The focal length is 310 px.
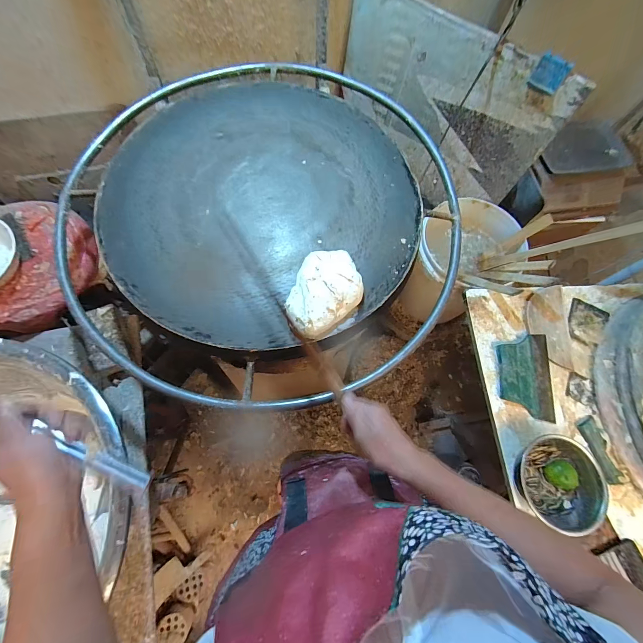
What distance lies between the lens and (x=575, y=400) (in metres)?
0.702

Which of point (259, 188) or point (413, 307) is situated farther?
point (413, 307)

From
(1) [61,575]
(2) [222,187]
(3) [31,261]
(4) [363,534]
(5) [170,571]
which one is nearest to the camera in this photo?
(4) [363,534]

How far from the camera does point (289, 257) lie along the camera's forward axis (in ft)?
1.927

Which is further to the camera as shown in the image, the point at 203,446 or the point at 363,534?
the point at 203,446

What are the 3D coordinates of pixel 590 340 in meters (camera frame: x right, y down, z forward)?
(0.647, 0.045, 0.750)

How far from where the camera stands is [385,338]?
1203 millimetres

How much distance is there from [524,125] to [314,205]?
59.7cm

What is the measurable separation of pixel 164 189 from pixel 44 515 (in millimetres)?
557

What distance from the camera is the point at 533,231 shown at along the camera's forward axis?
31.85 inches

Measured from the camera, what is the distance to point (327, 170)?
66.3 cm

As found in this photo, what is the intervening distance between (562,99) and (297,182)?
0.628m

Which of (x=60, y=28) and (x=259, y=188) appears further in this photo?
(x=60, y=28)

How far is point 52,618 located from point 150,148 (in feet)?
2.413

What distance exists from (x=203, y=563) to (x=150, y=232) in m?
1.131

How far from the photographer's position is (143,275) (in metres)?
0.565

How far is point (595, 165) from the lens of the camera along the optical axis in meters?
1.117

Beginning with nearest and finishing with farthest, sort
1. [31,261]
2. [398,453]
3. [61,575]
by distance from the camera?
[61,575] < [398,453] < [31,261]

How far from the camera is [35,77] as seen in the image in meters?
0.777

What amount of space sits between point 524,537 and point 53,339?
93.9cm

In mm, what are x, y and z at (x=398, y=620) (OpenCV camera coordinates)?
(49, 188, 196)

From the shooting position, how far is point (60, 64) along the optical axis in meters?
0.768

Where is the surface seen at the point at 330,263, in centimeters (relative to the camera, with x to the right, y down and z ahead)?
(1.6, -10.2, 55.2)
